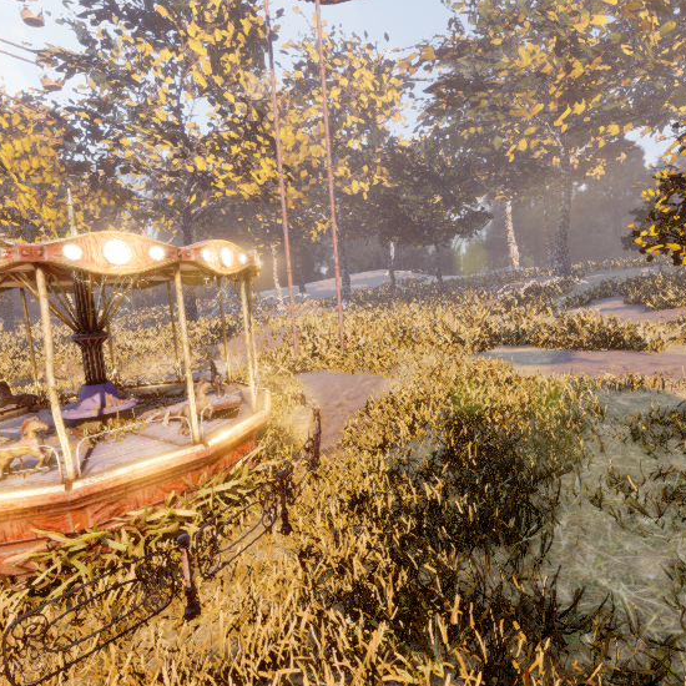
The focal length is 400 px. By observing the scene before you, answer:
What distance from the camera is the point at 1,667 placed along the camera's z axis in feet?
16.5

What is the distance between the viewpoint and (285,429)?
11.4 metres

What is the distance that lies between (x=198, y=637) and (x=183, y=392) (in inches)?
295

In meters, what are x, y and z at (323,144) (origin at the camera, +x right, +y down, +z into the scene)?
(-2.47, -26.76, 53.32)

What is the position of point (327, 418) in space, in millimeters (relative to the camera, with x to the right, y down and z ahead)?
(-419, 2169, 11598)

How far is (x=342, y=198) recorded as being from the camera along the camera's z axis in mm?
60541

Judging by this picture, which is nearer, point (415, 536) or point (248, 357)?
point (415, 536)

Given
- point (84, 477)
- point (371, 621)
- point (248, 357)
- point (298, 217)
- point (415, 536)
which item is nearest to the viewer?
point (371, 621)

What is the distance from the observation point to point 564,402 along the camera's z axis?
8366mm

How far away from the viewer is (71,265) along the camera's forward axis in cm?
602

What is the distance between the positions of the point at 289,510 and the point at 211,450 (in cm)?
193

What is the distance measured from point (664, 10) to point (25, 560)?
3658 cm

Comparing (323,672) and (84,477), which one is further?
(84,477)

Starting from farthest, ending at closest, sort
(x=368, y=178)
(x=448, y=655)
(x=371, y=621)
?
(x=368, y=178) → (x=371, y=621) → (x=448, y=655)

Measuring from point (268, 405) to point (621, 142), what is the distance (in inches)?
2116

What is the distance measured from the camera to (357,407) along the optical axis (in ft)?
38.8

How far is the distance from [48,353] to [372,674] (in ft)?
19.7

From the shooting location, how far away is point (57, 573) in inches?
249

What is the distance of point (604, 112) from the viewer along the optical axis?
102ft

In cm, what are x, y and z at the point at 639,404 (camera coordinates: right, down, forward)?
(619, 129, 804)

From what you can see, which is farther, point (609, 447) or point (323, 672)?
point (609, 447)

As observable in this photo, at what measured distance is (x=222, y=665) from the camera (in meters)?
5.03

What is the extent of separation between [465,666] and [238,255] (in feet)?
24.6
